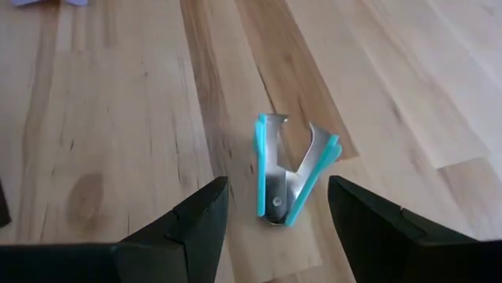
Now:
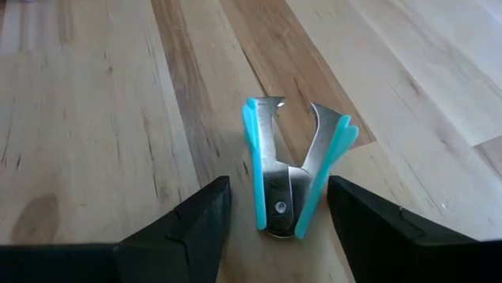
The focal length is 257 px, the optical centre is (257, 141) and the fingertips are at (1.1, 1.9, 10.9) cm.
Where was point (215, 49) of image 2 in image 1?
[234, 65]
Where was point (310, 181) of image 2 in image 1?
[301, 184]
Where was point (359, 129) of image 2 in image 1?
[343, 149]
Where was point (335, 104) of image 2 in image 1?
[329, 122]
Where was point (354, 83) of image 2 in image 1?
[347, 106]
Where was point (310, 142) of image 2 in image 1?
[304, 154]
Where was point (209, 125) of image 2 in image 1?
[225, 129]
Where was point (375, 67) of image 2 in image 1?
[367, 95]
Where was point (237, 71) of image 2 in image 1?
[251, 86]
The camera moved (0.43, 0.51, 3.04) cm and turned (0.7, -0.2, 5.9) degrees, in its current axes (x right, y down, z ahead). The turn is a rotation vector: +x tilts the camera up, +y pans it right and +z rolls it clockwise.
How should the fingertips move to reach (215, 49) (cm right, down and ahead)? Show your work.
Same point in image 1: (234, 65)
Lens distortion: small
With the camera's turn undone = (234, 65) rotated by (-0.7, 0.2, -5.9) degrees = (227, 71)
Shift in y = 71 - 49 = 22 px
Pixels from centre = 71 - 141 = -70 px
Depth = (focal length * move down - pixels from centre * move ahead) / shift = (257 * 0.51 - (-70) * 3.04) / 22 = (131.07 - (-212.8)) / 22 = 343.87 / 22 = 15.6 cm
Right of the camera = (x - centre x) * depth / focal length = (215 - 257) * 15.6 / 257 = -2.5 cm
Down from the camera = (y - centre y) * depth / focal length = (49 - 141) * 15.6 / 257 = -5.6 cm
Offset = (right, down, depth) - fingertips = (-2.5, -5.6, 15.6) - (1.1, 1.9, 10.9) = (-3.6, -7.5, 4.7) cm
Between the fingers? no
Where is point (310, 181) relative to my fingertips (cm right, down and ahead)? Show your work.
Same point in image 1: (301, 184)
Lens distortion: small
With the camera's turn undone = (301, 184) rotated by (-0.7, 0.2, -5.9) degrees = (306, 182)
Shift in x = 306 - 310 = -4 px, too small to triangulate
Estimated depth ≈ 11.1 cm
Right of the camera = (x - centre x) * depth / focal length = (310 - 257) * 11.1 / 257 = 2.3 cm
Down from the camera = (y - centre y) * depth / focal length = (181 - 141) * 11.1 / 257 = 1.7 cm
Offset = (right, down, depth) - fingertips = (2.3, 1.7, 11.1) - (1.1, 1.9, 10.9) = (1.2, -0.2, 0.2) cm
Between the fingers? yes
